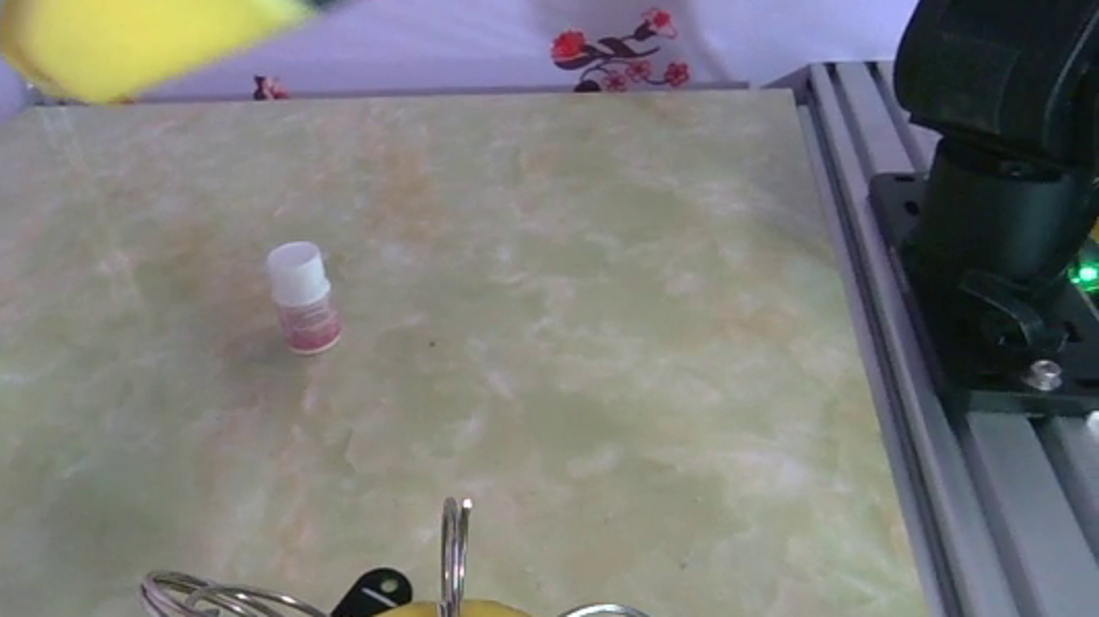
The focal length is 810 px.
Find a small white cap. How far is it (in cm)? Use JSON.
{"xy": [300, 283], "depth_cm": 38.6}
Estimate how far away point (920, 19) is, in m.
0.33
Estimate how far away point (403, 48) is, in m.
0.73
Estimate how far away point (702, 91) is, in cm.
63.3
